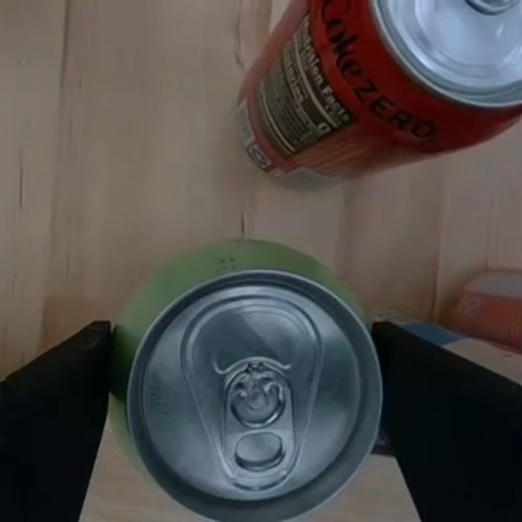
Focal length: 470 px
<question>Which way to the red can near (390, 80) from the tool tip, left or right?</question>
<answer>right</answer>
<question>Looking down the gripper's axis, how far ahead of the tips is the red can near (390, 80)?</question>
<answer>12 mm</answer>
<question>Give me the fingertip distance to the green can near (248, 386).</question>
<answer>12 mm</answer>
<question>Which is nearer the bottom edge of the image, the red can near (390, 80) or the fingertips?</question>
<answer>the fingertips</answer>
